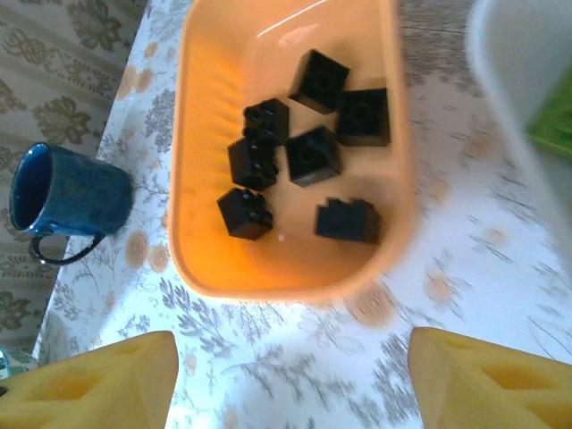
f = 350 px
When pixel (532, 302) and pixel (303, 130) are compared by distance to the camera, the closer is pixel (532, 302).
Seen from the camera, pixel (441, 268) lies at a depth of 20.3 centimeters.
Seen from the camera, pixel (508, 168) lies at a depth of 19.3 centimeters.
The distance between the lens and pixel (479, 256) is 19.3 centimeters.
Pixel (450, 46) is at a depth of 22.1 centimeters.
